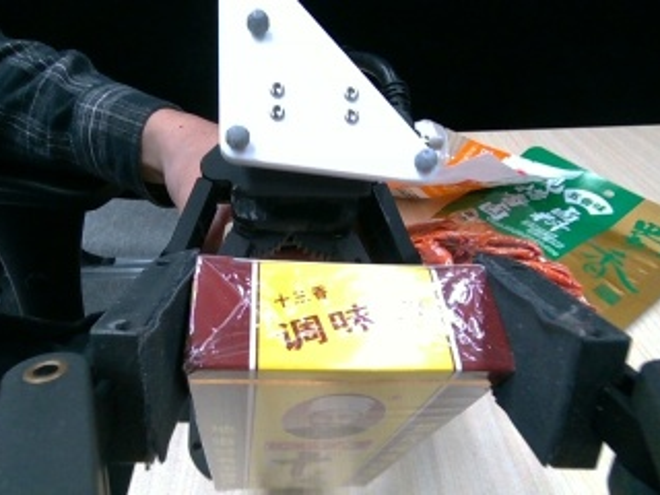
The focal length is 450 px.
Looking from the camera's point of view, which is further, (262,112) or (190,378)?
(262,112)

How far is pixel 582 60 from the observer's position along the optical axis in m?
0.758

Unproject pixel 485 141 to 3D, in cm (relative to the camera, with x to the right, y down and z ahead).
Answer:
(17.1, -11.8, 51.4)

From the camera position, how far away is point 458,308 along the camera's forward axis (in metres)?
0.084

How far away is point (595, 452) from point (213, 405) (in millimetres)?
64

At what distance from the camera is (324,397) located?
0.081 metres

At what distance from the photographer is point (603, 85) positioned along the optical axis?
2.601ft

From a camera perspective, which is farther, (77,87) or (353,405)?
(77,87)

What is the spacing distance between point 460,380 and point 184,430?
0.641 feet

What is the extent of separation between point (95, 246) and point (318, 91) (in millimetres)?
1375

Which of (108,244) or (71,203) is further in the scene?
(108,244)

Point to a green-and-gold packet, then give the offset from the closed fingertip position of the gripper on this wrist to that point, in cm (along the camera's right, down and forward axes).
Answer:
(597, 234), offset (20.7, -1.7, 25.3)

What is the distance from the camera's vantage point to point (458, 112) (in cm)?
78.2

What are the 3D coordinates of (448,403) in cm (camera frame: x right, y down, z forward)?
(2.3, 3.0, 9.0)

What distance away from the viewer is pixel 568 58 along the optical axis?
0.751 metres

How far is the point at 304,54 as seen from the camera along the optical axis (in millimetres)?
126

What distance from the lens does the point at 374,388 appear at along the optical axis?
81 mm

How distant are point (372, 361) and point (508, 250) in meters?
0.292
